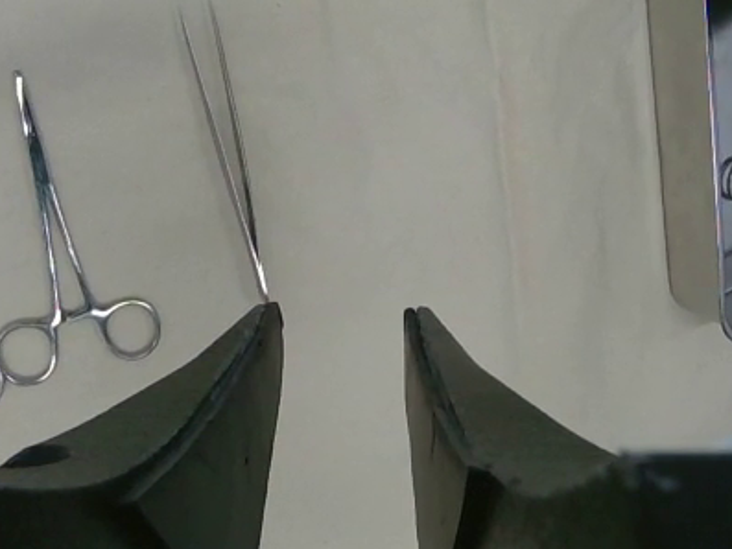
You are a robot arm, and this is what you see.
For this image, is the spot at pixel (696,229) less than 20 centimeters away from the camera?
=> No
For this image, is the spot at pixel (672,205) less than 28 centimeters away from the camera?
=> No
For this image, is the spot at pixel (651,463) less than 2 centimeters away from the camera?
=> No
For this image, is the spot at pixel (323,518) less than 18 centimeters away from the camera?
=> No
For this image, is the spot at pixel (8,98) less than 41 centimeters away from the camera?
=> Yes
